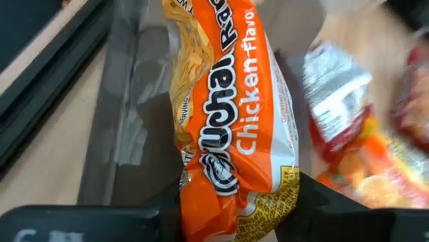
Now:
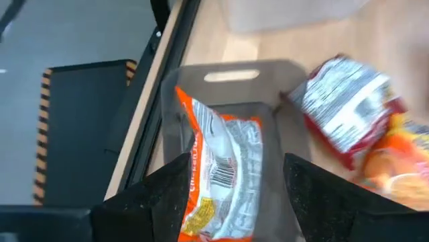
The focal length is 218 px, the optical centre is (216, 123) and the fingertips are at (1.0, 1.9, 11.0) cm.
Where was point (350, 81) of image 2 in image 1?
[341, 70]
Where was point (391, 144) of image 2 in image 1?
[366, 144]
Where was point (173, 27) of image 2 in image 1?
out of view
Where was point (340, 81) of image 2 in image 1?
[333, 67]
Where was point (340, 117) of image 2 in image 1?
[329, 103]
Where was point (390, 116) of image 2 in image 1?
[364, 119]
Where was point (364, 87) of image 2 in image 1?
[353, 80]
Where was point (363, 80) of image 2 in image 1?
[353, 72]
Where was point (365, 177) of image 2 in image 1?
[339, 173]
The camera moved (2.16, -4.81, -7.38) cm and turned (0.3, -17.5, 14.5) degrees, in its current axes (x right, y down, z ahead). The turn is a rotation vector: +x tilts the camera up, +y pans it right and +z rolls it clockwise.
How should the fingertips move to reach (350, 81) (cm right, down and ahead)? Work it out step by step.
In image 1: (341, 70)
Lens distortion: small
With the camera's turn undone = (341, 70) rotated by (-0.3, 17.5, -14.5) degrees = (427, 10)
Disparity in x = 427 - 350 = 77 px
Pixels from centre = 427 - 216 = 211 px
Depth = (focal length · move right - pixels from centre · move ahead) / disparity = (218 · 2.16 - 211 · (-7.38)) / 77 = (470.88 - (-1557.18)) / 77 = 2028.06 / 77 = 26.3 cm
Right of the camera ≈ 16.4 cm
Down from the camera ≈ -5.1 cm
From the fingertips = (right, down, depth) - fingertips = (16.4, -5.1, 26.3) - (1.0, 1.9, 11.0) = (15.4, -7.0, 15.3) cm
Would closing now pinch that exact spot? no
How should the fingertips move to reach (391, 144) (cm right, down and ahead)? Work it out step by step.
In image 1: (366, 144)
Lens distortion: small
With the camera's turn undone = (366, 144) rotated by (-0.3, 17.5, -14.5) degrees = (496, 91)
Disparity in x = 496 - 391 = 105 px
Pixels from centre = 496 - 216 = 280 px
Depth = (focal length · move right - pixels from centre · move ahead) / disparity = (218 · 2.16 - 280 · (-7.38)) / 105 = (470.88 - (-2066.4)) / 105 = 2537.28 / 105 = 24.2 cm
Right of the camera ≈ 19.7 cm
Down from the camera ≈ 2.4 cm
From the fingertips = (right, down, depth) - fingertips = (19.7, 2.4, 24.2) - (1.0, 1.9, 11.0) = (18.7, 0.5, 13.2) cm
Would closing now pinch that exact spot? no
